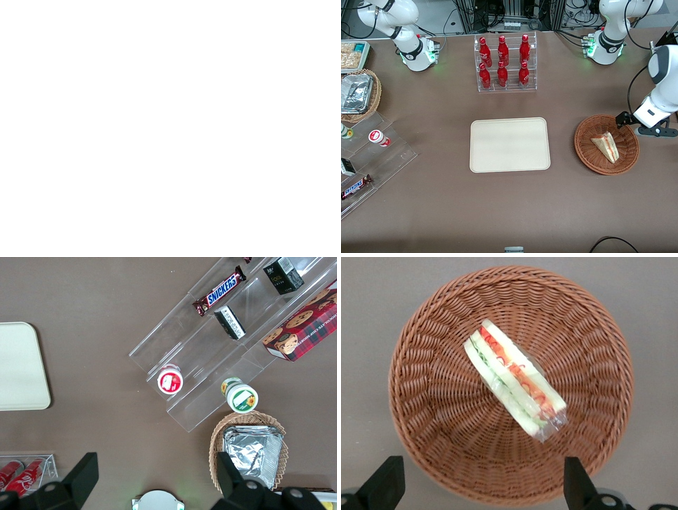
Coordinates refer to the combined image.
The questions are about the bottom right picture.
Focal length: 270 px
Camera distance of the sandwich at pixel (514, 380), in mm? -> Roughly 273 mm from the viewpoint.
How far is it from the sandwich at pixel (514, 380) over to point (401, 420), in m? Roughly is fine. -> Looks like 0.15 m.
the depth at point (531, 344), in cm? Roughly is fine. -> Roughly 35 cm.
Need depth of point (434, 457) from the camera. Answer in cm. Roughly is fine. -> 35 cm.
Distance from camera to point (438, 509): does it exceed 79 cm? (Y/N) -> N
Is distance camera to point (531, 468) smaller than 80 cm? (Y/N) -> Y
